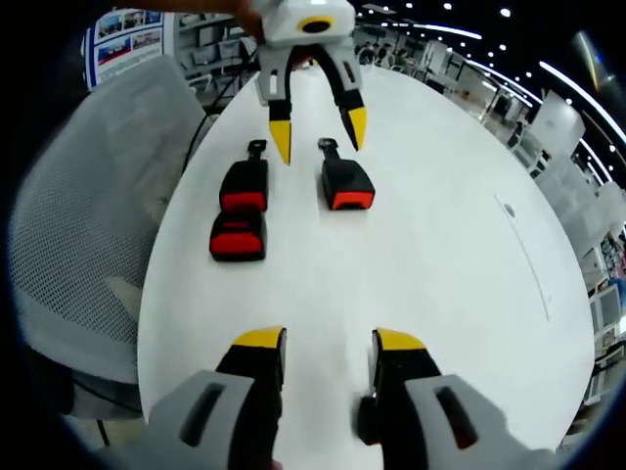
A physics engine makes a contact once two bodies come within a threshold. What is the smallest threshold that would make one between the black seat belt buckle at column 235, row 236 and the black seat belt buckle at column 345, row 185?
69 mm

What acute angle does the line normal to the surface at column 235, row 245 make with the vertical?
50 degrees

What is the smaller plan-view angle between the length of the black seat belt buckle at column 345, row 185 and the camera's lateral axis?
81 degrees

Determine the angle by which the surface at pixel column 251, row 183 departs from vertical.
84 degrees

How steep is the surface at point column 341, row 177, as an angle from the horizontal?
5 degrees

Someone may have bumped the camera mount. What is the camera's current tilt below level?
55 degrees

